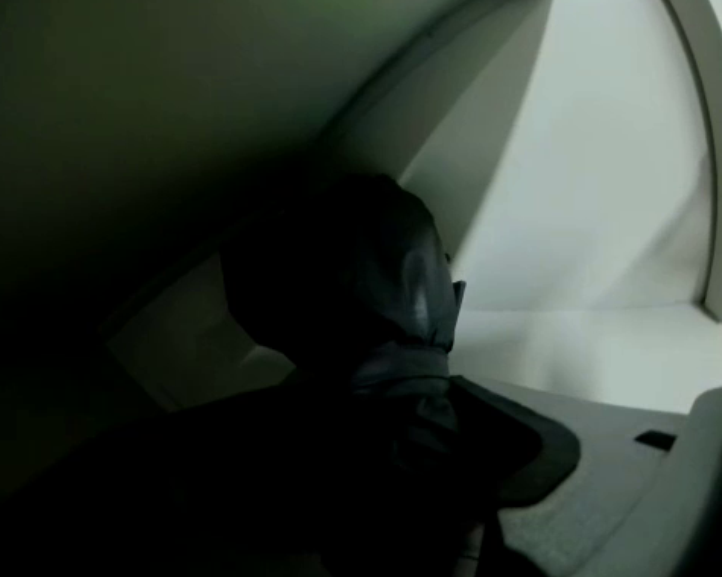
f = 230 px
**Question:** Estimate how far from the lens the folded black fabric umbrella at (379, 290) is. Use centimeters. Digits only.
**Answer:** 10.0

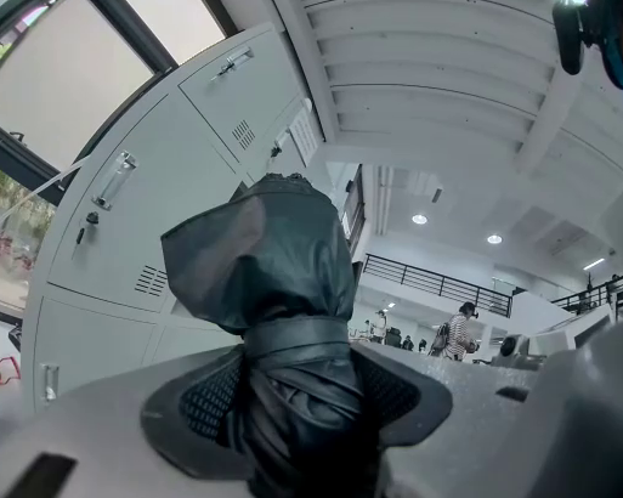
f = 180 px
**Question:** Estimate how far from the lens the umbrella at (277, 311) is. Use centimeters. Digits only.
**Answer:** 8.9

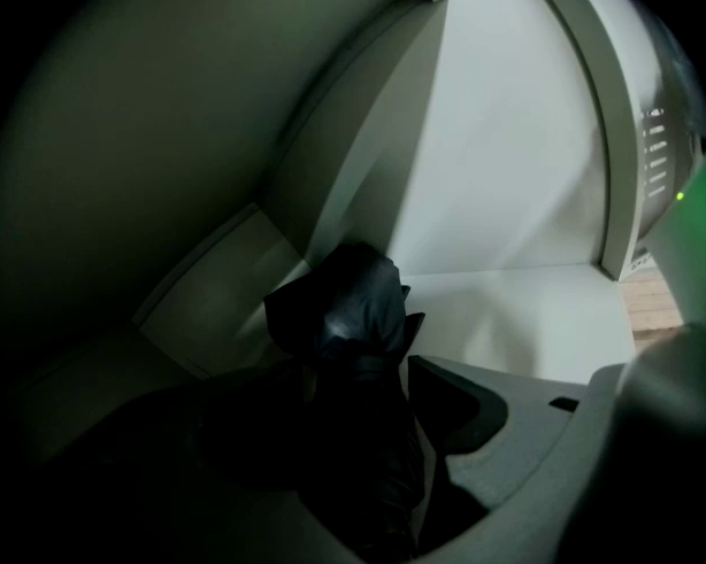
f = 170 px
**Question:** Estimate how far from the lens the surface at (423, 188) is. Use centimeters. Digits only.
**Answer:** 12.1

